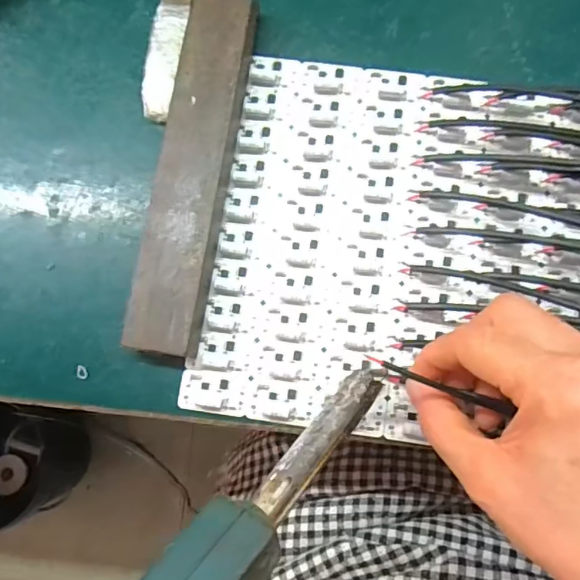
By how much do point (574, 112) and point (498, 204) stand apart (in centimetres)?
6.7

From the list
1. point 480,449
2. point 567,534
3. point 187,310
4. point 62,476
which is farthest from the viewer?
point 62,476

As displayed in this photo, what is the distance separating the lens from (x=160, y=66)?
0.981ft

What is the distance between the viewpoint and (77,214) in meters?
0.293

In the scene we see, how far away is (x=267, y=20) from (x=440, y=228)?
155 millimetres

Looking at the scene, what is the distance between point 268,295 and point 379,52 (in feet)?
0.495

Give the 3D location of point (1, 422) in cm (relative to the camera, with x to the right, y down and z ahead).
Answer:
(-47.8, 22.1, 87.7)

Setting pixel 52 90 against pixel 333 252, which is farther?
pixel 52 90

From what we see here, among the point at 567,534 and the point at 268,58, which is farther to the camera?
the point at 268,58

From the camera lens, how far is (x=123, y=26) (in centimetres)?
31.3

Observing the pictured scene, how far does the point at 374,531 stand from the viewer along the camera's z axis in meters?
0.321

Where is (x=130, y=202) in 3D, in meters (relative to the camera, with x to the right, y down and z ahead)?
(-0.086, -0.047, 0.293)

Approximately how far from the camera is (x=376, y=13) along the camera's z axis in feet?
1.012

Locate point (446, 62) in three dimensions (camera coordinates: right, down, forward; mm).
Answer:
(88, -126, 299)

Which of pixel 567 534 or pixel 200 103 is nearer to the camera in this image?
pixel 567 534

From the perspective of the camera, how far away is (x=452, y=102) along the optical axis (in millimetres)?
290

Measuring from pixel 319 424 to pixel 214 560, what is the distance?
0.226ft

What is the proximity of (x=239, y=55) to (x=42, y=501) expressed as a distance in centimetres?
82.2

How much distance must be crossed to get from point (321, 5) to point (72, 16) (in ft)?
0.474

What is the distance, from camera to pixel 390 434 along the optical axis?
0.845 ft

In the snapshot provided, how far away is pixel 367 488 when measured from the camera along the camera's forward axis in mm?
335

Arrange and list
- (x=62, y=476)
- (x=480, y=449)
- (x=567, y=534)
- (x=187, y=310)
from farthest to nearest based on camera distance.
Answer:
(x=62, y=476) → (x=187, y=310) → (x=480, y=449) → (x=567, y=534)

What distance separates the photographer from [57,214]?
0.293 m
